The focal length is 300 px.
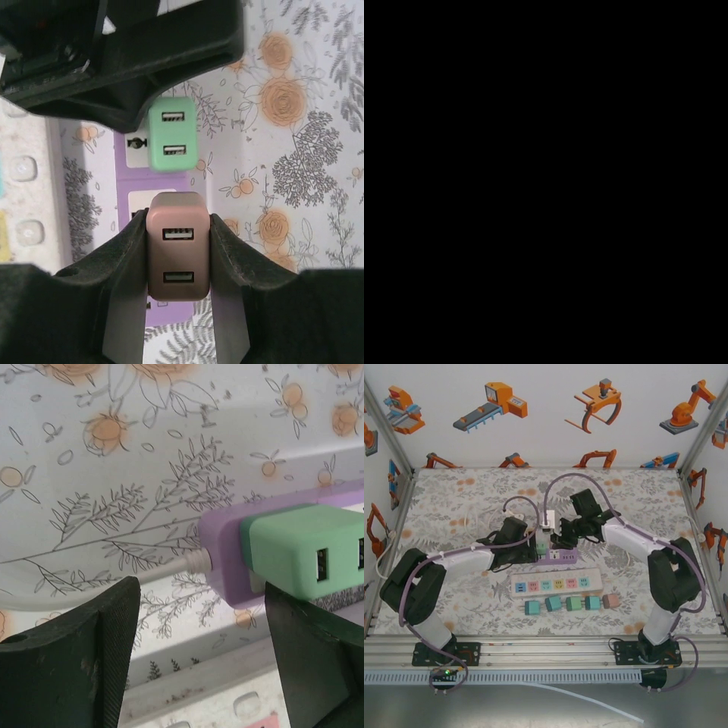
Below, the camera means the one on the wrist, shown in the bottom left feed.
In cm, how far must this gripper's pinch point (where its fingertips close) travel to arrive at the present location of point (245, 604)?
2.6

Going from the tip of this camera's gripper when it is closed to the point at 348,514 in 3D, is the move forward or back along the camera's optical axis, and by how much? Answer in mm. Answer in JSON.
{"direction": "back", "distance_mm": 38}

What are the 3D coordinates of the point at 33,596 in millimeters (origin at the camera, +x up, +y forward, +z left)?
(-26, 156, 76)

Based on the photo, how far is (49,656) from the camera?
0.064m

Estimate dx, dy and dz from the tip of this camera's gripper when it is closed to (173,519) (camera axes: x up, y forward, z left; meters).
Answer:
(0.034, 0.014, 0.014)

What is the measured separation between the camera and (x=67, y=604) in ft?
0.527

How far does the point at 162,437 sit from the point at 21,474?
70 millimetres

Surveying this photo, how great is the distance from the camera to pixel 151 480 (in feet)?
0.512

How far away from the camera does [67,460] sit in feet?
0.476

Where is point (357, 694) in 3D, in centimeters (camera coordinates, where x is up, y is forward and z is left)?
(-3.1, 5.9, -3.6)

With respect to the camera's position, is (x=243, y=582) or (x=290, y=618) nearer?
(x=290, y=618)

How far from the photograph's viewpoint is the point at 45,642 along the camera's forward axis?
0.069m

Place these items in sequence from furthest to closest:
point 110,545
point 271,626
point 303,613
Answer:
1. point 110,545
2. point 271,626
3. point 303,613

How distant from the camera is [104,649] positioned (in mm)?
97

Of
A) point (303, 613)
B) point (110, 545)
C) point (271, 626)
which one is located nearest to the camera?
point (303, 613)

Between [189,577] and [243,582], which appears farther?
[189,577]

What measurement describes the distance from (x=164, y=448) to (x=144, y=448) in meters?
0.010

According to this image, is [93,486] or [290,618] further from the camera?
[93,486]

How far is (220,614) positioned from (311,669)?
4.00 inches

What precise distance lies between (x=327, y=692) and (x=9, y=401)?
0.537 ft

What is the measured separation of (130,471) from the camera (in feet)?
0.501

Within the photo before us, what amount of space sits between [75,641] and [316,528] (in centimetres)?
8.5

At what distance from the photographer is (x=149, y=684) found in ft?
0.576

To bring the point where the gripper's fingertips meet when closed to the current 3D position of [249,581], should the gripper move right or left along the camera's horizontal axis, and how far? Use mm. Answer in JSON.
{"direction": "right", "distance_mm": 24}

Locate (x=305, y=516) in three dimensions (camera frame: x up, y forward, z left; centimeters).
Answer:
(1.2, 11.4, -4.9)

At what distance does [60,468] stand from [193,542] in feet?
0.254

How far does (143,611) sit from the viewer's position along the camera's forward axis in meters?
0.171
